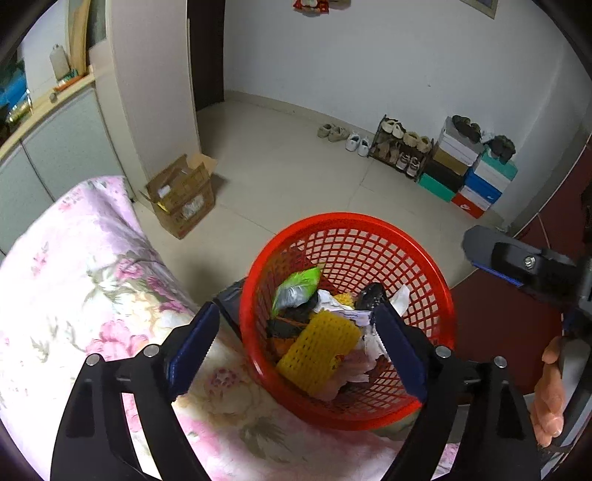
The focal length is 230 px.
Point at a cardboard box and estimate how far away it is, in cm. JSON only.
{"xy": [185, 201], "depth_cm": 86.7}
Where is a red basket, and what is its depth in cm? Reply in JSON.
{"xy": [360, 249], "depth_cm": 26.1}
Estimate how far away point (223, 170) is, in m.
1.24
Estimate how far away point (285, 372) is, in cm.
17.2
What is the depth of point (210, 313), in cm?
9.8
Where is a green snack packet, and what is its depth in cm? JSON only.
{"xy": [299, 288], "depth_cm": 22.7}
